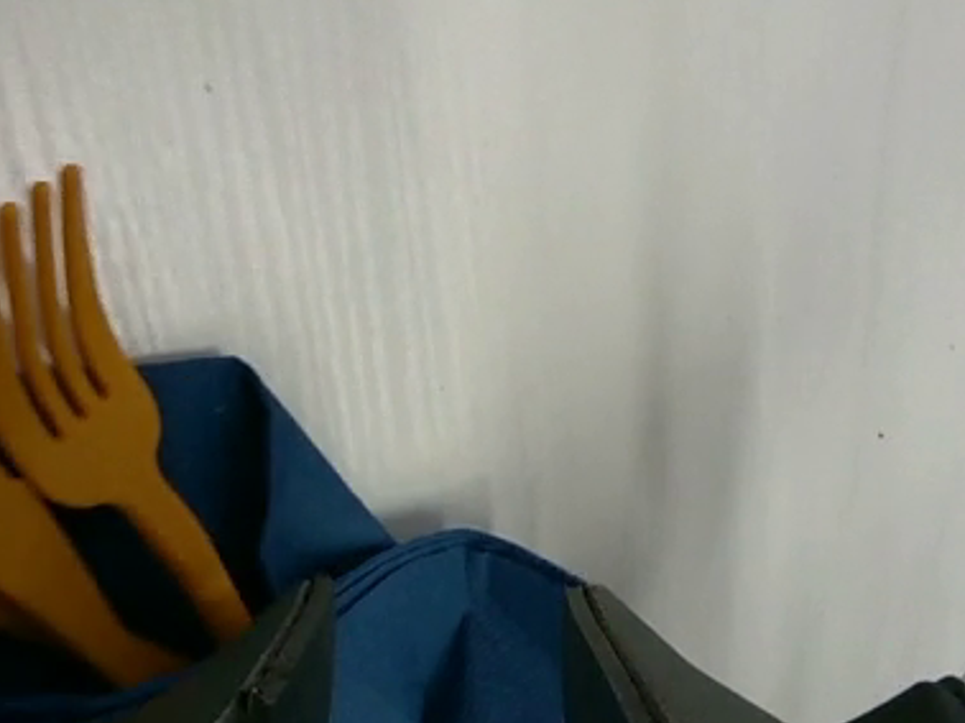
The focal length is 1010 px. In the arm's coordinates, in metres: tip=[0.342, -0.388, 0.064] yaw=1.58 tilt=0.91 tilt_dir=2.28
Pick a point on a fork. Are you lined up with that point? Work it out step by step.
Fork: pixel (70, 407)
Spot straight below the gripper: (291, 534)
Gap right in the picture ~ -0.036 m
Gap up in the picture ~ 0.030 m
Picture right, in the arm's axes = (cos(yaw), sin(yaw)) = (cos(1.58), sin(1.58)) = (-0.009, 1.000)
Picture up, in the arm's axes = (-sin(yaw), cos(yaw)) = (-1.000, -0.009)
Move = gap right * picture right + gap up * picture up = -0.036 * (-0.009, 1.000) + 0.030 * (-1.000, -0.009) = (-0.030, -0.036) m
Target = tip + move = (0.342, -0.388) + (-0.030, -0.036) = (0.312, -0.424) m
Distance to move = sqrt((-0.030)**2 + (-0.036)**2) = 0.047 m
Lined up (within 0.02 m)? 0.047 >= 0.02, so no
